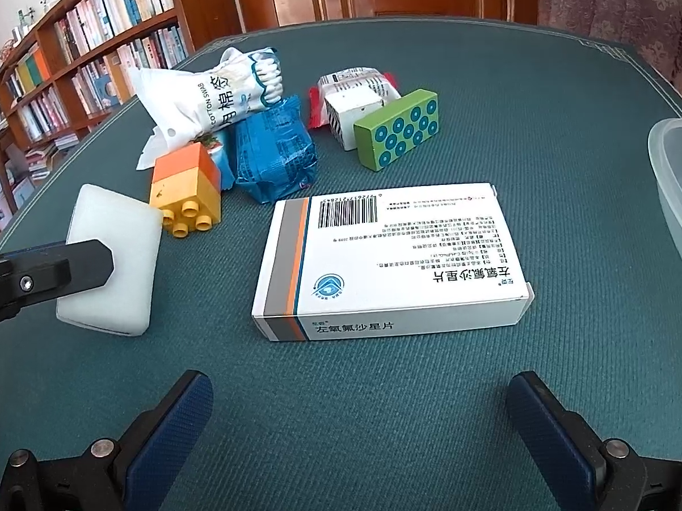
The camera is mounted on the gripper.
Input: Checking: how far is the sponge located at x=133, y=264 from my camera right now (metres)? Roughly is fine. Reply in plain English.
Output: The depth of the sponge located at x=133, y=264 is 0.13 metres.
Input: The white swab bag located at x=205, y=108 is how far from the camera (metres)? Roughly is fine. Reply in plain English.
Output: From the lens, the white swab bag located at x=205, y=108 is about 0.19 metres away.
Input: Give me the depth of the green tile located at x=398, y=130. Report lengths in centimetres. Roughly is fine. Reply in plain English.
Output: From the lens, the green tile located at x=398, y=130 is about 19 centimetres away.
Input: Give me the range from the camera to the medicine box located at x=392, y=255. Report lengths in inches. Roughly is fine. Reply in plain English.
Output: The medicine box located at x=392, y=255 sits 5 inches from the camera.
